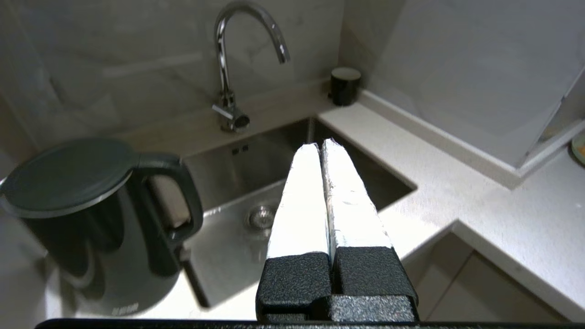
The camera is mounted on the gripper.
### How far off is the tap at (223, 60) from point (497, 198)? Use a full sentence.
Going straight from point (497, 198) to the tap at (223, 60) covers 68.1 cm.

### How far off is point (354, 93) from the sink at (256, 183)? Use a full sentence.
Going straight from the sink at (256, 183) to point (354, 93) covers 40.7 cm.

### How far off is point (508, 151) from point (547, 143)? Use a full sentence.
Going straight from point (547, 143) to point (508, 151) covers 15.8 cm.

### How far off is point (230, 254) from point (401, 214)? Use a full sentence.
Going straight from point (401, 214) to point (230, 254) covers 43.7 cm.

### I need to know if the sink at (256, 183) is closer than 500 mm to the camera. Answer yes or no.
No.

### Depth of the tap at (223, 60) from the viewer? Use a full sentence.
In camera coordinates, the tap at (223, 60) has a depth of 69.8 cm.

